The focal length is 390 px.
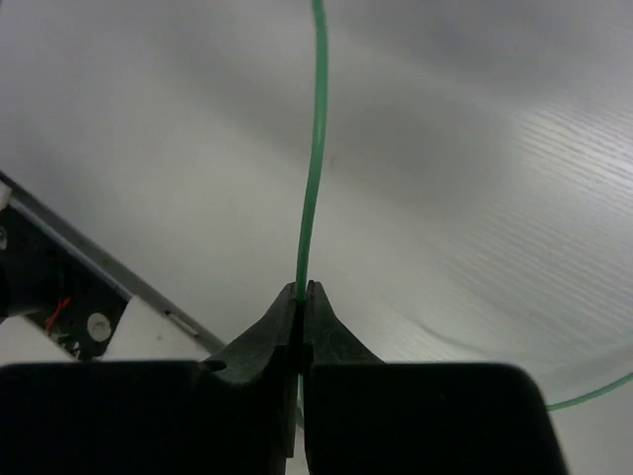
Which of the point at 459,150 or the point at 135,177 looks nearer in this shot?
the point at 459,150

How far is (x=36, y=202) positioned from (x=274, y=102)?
11.56 inches

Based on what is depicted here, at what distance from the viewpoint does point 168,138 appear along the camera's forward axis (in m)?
0.35

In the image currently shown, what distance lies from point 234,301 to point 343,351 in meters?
0.27

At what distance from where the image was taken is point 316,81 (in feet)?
0.98

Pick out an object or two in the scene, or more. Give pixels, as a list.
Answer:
- cable [317,147]

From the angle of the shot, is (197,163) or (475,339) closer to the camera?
(475,339)

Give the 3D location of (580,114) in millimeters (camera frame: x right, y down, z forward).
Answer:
(168, -81, 247)

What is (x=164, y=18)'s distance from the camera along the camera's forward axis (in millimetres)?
345

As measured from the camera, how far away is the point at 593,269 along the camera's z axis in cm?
25.1

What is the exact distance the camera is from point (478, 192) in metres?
0.27

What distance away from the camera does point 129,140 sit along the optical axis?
1.207 feet

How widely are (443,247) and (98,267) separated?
13.09 inches

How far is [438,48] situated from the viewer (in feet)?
0.89

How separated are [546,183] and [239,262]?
240 mm

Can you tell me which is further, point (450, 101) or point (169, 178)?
point (169, 178)

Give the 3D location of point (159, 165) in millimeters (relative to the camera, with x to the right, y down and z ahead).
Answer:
(-146, -69, 358)

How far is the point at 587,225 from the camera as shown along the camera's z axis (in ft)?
0.82
